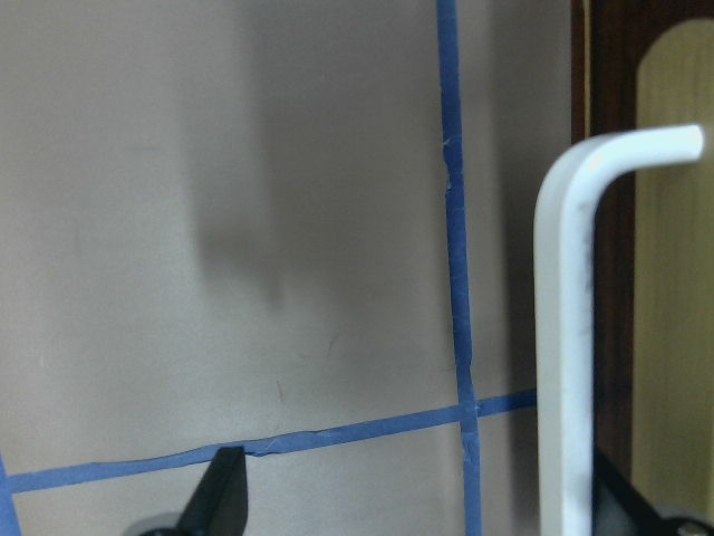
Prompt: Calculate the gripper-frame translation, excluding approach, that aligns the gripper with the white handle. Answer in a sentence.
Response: Depth aside, aligning with the white handle needs a move of 4.7cm to the right and 8.3cm up.

